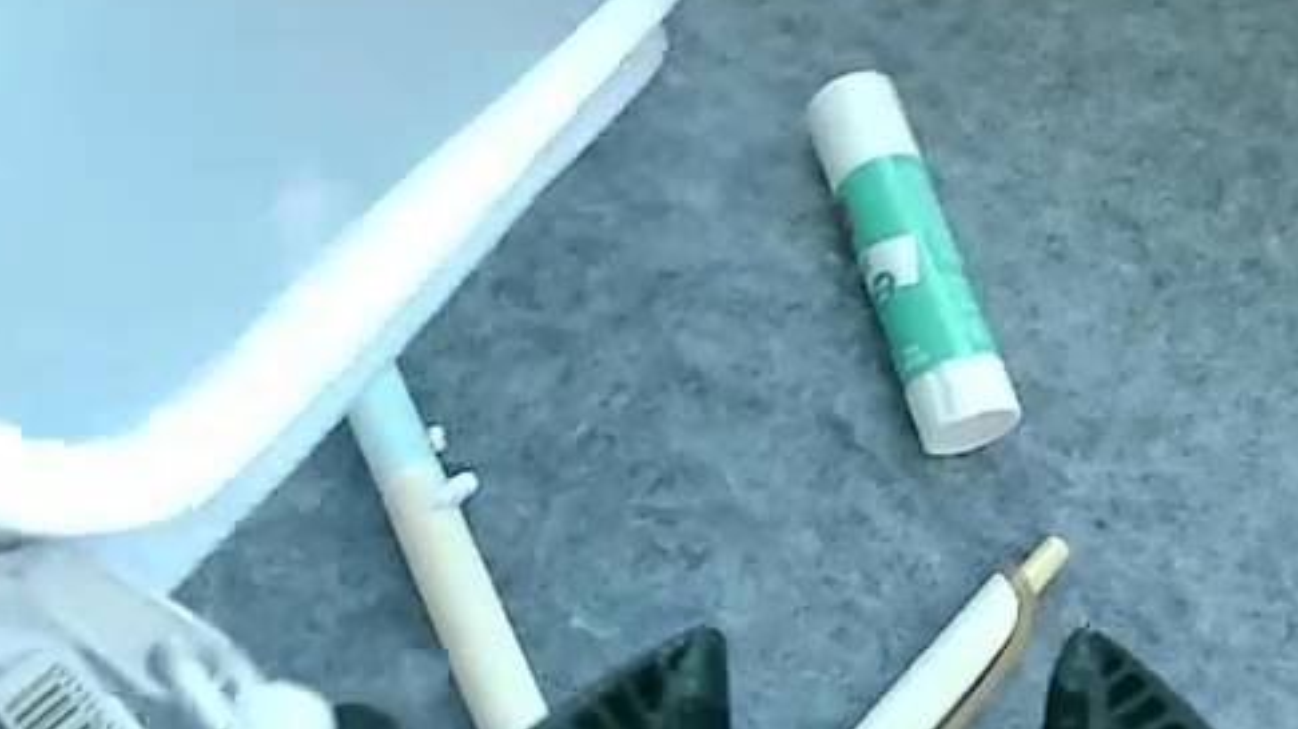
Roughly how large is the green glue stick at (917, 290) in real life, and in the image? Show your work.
Real span ≈ 8.5 cm
Edges: (835, 81), (979, 446)
Apparent span = √((979 − 835)² + (446 − 81)²) = 392 px
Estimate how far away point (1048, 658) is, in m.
0.23
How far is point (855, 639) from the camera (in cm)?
23.1
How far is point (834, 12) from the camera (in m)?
0.29
